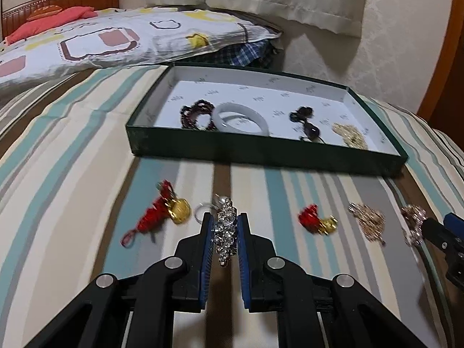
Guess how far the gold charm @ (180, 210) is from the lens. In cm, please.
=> About 16.8 cm
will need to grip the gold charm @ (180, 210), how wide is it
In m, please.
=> About 0.017 m
